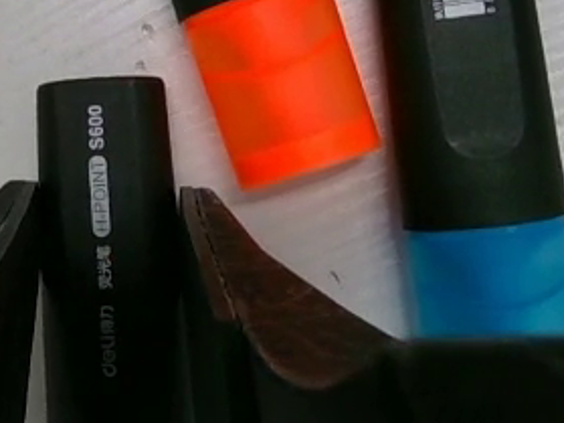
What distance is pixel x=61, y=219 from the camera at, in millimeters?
136 mm
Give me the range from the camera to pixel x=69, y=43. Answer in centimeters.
14.5 cm
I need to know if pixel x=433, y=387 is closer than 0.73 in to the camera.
no
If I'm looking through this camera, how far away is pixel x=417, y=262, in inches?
5.8 in
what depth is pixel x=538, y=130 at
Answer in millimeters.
139 mm
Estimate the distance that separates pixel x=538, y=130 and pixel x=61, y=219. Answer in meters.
0.082 m
